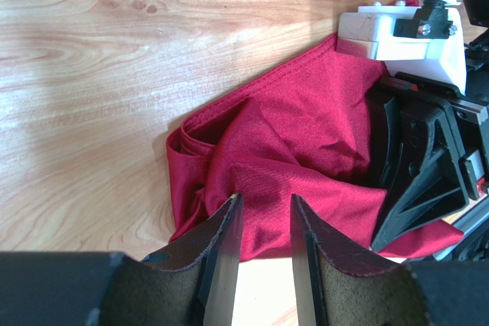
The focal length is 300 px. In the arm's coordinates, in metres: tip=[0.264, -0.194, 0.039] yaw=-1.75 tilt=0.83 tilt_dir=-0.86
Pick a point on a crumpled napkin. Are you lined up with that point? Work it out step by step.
Crumpled napkin: at (293, 149)
Where the gripper would land, going straight down: (256, 197)
Offset right in the picture ≈ 0.039 m
Offset up in the picture ≈ 0.018 m
Picture right, in the arm's axes = (cos(yaw), sin(yaw)) = (cos(-1.75), sin(-1.75)) = (-0.178, -0.984)
Picture up, in the arm's axes = (-sin(yaw), cos(yaw)) = (0.984, -0.178)
Move = offset right * picture right + offset up * picture up = 0.039 * (-0.178, -0.984) + 0.018 * (0.984, -0.178) = (0.011, -0.042) m
New position = tip + move = (0.264, -0.194) + (0.011, -0.042) = (0.275, -0.236) m
Length of the move = sqrt(0.011^2 + (-0.042)^2) = 0.043 m
Lined up (within 0.02 m)? 0.043 >= 0.02, so no
